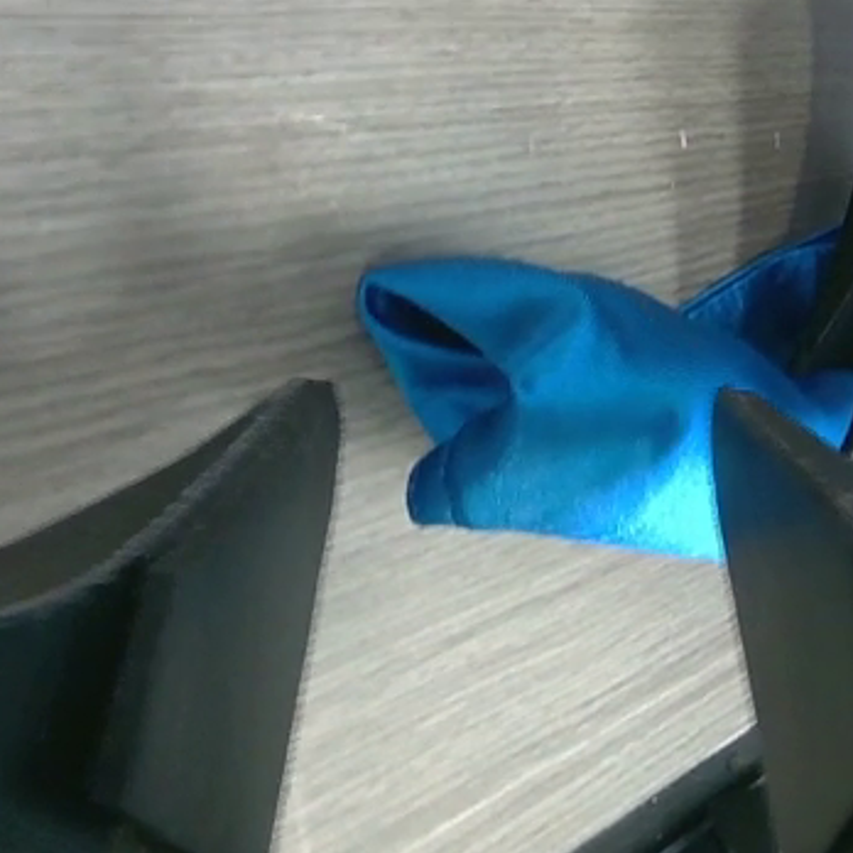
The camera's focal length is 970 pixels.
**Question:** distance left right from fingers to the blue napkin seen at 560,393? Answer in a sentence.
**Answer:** In the left-right direction, the blue napkin is displaced from the claw by 0.6cm to the right.

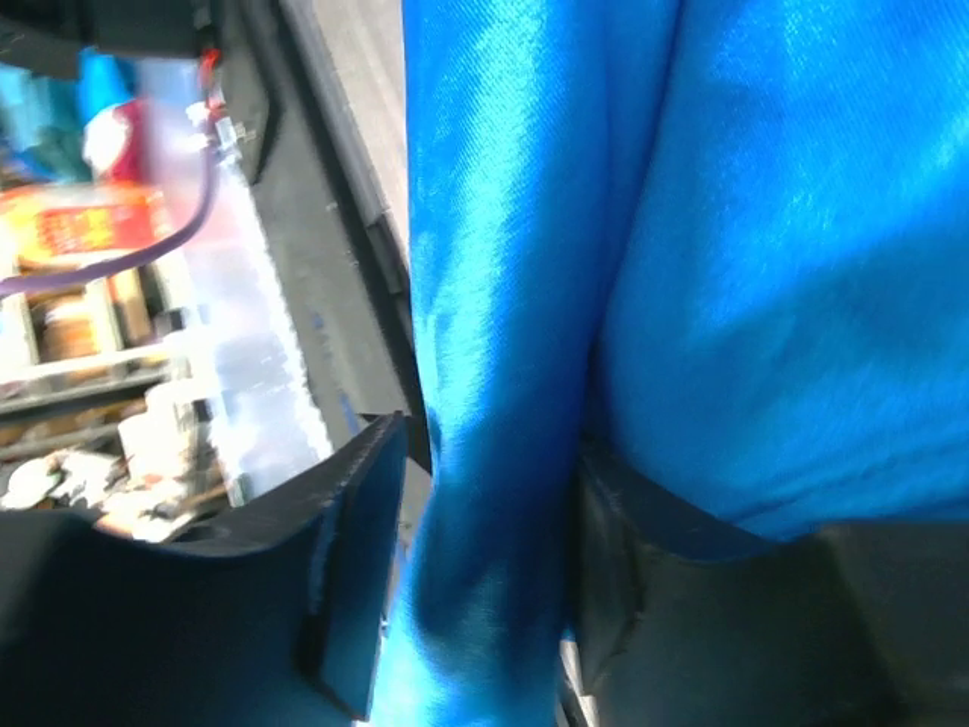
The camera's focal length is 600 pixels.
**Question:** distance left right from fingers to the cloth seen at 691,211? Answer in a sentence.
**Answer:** In the left-right direction, the cloth seen at 691,211 is displaced from the claw by 3.7cm to the right.

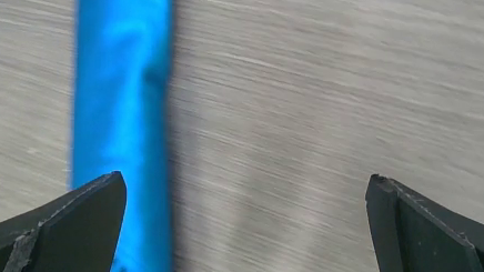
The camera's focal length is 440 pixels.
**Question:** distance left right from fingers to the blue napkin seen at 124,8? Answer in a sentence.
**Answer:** In the left-right direction, the blue napkin is displaced from the claw by 8.0cm to the left.

